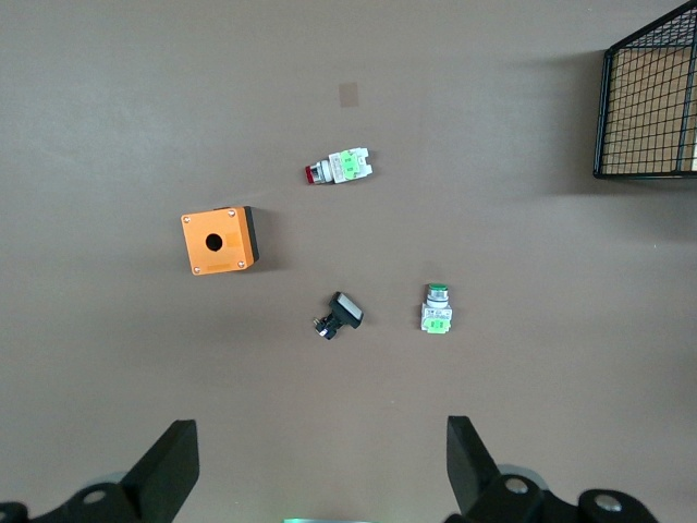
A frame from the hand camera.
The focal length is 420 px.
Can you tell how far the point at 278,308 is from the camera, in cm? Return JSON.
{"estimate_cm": 60.2}

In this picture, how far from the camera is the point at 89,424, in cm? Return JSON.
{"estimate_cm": 65.1}

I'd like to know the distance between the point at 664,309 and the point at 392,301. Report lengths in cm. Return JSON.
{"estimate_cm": 37.8}

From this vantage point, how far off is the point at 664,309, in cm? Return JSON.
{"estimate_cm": 58.1}

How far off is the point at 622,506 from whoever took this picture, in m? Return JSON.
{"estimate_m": 0.092}

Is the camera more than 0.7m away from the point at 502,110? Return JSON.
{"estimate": false}

